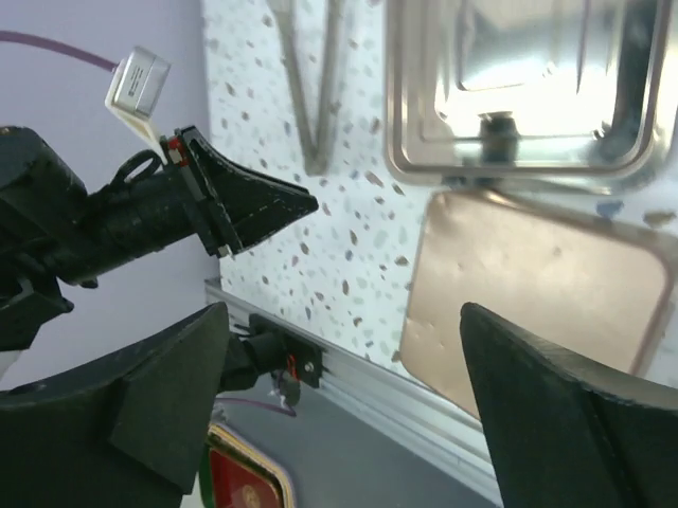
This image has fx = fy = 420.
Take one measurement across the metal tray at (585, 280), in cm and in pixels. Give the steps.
Actual span: about 18.4 cm
Edges: (413, 287), (655, 345)
Apparent span = sqrt((655 - 413)^2 + (345 - 287)^2) = 249 px
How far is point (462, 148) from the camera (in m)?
0.40
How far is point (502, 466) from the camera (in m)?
0.11
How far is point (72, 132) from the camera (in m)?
0.69
